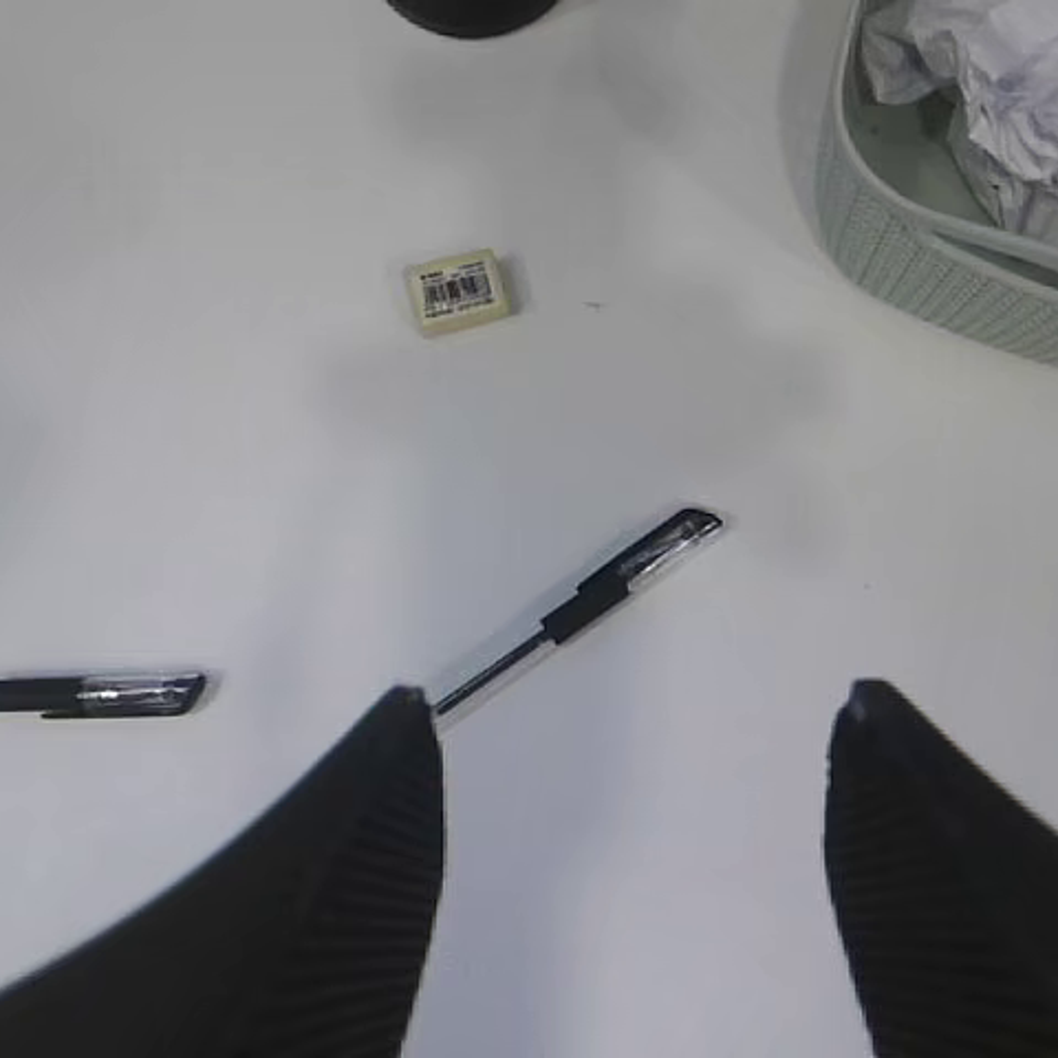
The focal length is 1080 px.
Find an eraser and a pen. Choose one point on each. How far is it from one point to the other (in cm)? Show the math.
Eraser: pixel (455, 292), depth ≈ 37.2 cm
Pen: pixel (157, 693), depth ≈ 34.7 cm
Gap across the image ≈ 16.1 cm
Depth gap = 37.2 − 34.7 = 2.5 cm
Total distance = √(gap across the image² + depth gap²) = √(16.1² + 2.5²) = 16.3 cm
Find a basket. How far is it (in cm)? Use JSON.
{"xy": [907, 230], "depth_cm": 30.2}
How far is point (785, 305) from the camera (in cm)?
38.3
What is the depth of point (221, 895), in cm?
7.7
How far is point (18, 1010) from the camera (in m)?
0.064
